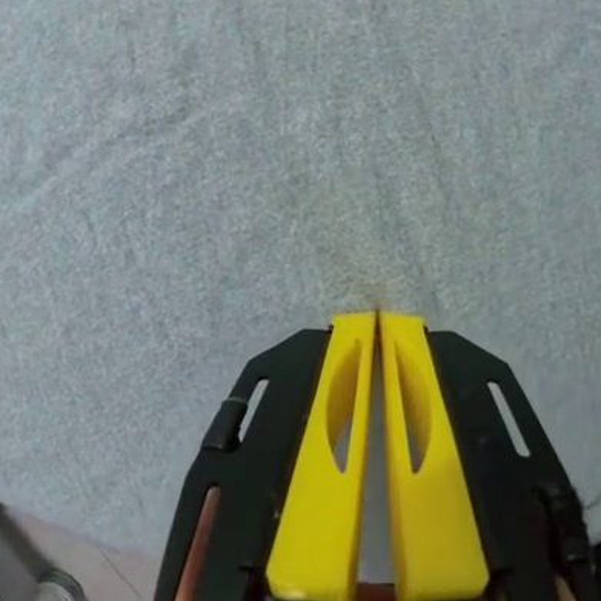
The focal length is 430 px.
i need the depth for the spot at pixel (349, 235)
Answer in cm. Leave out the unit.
17.8
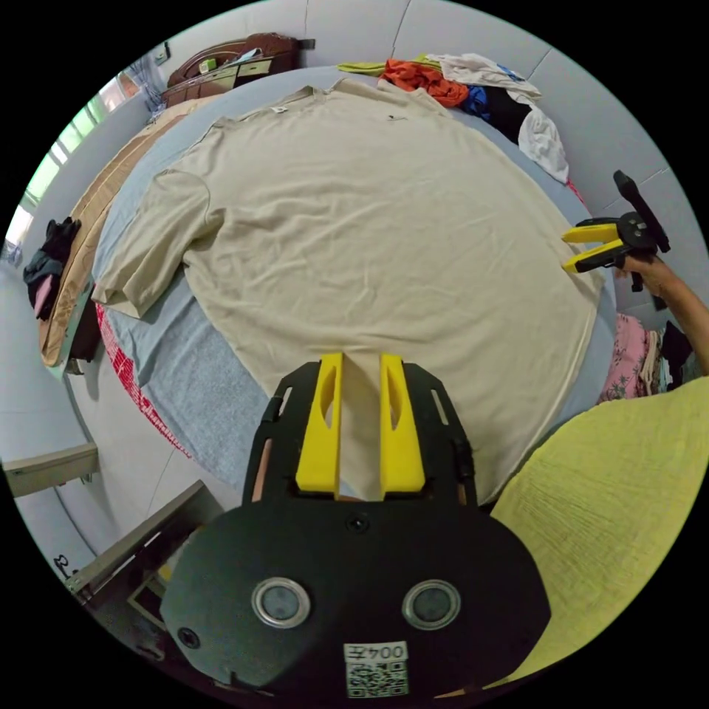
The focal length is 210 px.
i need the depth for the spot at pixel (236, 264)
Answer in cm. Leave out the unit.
20.0
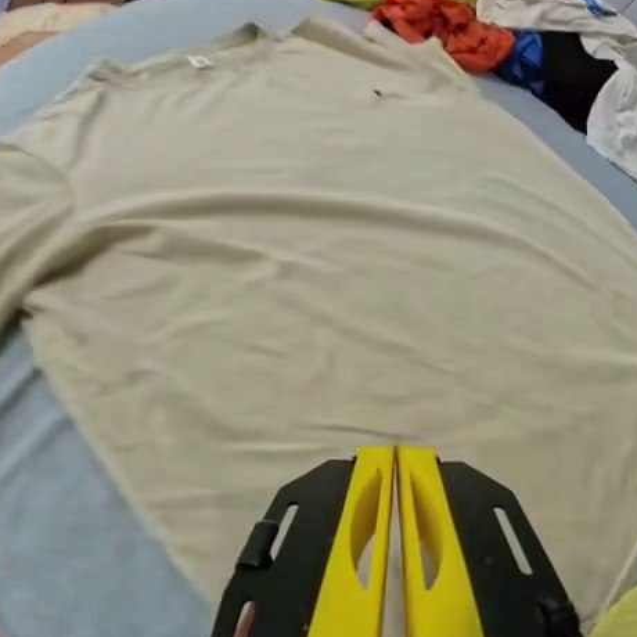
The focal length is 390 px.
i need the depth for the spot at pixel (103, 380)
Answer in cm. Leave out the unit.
24.8
